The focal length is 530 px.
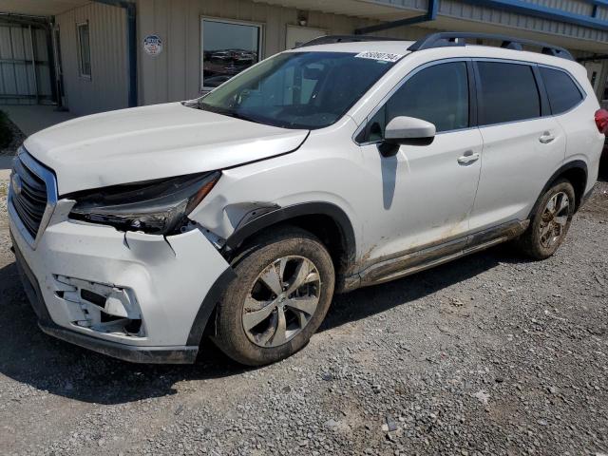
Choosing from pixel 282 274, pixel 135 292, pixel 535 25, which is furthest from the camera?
pixel 535 25

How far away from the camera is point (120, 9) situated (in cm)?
921

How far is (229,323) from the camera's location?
8.94 ft

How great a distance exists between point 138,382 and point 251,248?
0.98m

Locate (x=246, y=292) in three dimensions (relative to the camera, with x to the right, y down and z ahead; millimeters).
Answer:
(-299, 333, 2730)

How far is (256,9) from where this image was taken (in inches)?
380

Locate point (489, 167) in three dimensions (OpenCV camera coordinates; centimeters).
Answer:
(136, -44, 385)

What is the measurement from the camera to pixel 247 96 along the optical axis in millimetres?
3812

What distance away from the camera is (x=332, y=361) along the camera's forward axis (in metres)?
3.15

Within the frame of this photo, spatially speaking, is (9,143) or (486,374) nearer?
(486,374)

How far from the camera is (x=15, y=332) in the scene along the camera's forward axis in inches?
127

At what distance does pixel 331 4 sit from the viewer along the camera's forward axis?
378 inches

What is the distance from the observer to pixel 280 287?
9.48 ft

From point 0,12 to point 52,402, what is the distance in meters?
15.8

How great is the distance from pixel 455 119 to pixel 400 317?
4.78ft

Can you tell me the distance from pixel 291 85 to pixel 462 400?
237 cm

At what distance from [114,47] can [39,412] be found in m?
8.70

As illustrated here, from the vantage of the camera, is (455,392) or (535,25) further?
(535,25)

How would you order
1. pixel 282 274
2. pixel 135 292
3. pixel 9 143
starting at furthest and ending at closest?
pixel 9 143 > pixel 282 274 > pixel 135 292

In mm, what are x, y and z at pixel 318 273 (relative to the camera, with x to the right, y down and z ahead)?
(86, 263, 3064)

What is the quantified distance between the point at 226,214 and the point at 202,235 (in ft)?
0.50

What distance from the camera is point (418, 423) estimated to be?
2660 mm

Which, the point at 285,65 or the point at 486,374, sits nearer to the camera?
the point at 486,374
